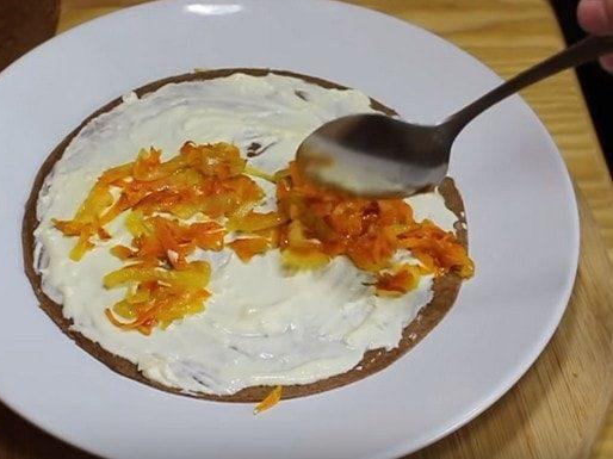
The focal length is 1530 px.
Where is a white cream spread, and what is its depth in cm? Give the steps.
Position in the image: (249, 292)
Edges: (81, 131), (360, 357)
Size in the image = √((360 − 81)² + (357 − 131)²) = 359 px
Real size ≈ 14.3 cm
Distance = focal length × real size ÷ size in the image = 1530 × 14.3 ÷ 359 = 60.9 cm
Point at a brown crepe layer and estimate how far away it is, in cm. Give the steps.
Position in the image: (254, 391)
Edges: (25, 230), (451, 305)
Size in the image = √((451 − 25)² + (305 − 230)²) = 433 px
Real size ≈ 16.8 cm
Distance = focal length × real size ÷ size in the image = 1530 × 16.8 ÷ 433 = 59.4 cm
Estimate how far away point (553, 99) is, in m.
0.72
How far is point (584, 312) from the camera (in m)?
0.62
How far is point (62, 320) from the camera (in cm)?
60.4
